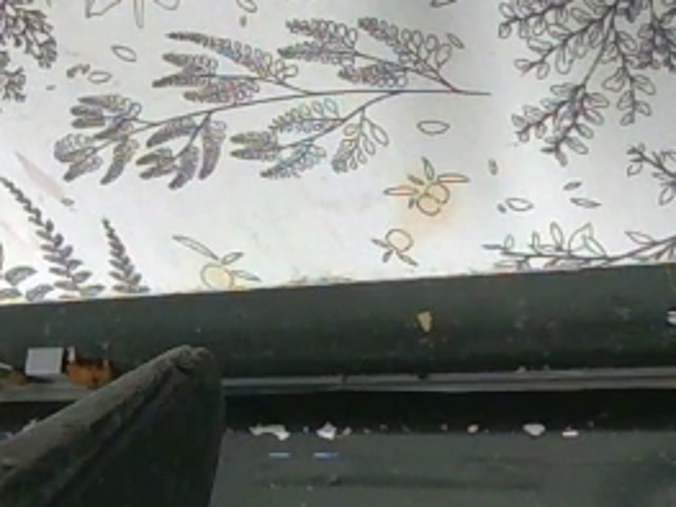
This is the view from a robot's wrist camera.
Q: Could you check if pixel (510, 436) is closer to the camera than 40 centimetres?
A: yep
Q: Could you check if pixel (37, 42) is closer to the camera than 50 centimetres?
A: yep
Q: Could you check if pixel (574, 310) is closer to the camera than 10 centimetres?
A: nope
